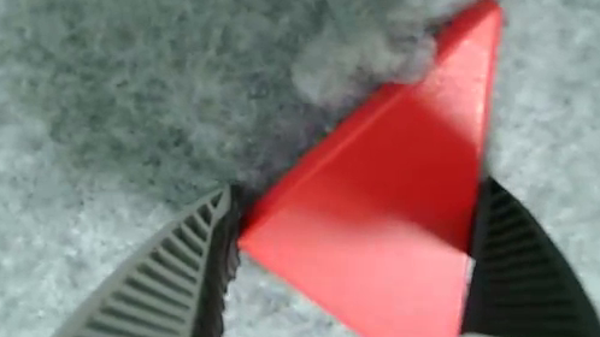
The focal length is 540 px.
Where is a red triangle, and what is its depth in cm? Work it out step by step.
Location: (363, 228)
Opposite edges: (289, 172), (475, 197)
Size in pixels = √((475 − 289)² + (197 − 172)²) = 188 px
True size ≈ 4.0 cm
Depth = focal length × true size / size in pixels = 540 × 4.0 / 188 = 11.5 cm
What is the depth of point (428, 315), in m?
0.127
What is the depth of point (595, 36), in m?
0.105
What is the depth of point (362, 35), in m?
0.105
